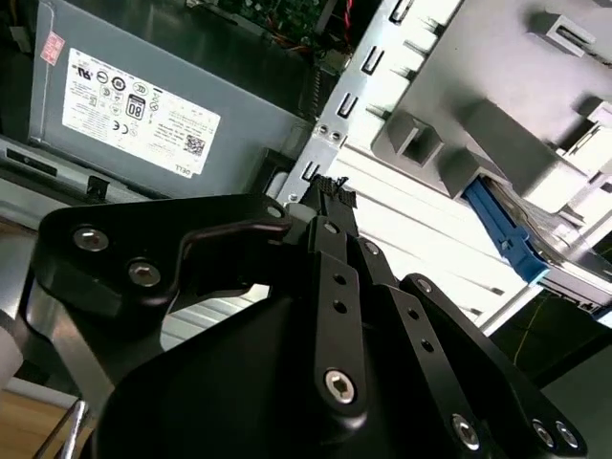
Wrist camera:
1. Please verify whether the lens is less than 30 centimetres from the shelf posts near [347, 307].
No shelf posts in view, so I can't say.
2. How distant is pixel [229, 173] from pixel [605, 314]? No need to be exact.
About 27 centimetres.
3. Check whether the camera can see a power supply.
Yes.
4. Depth to pixel [319, 97], please. No need to be exact.
About 24 centimetres.
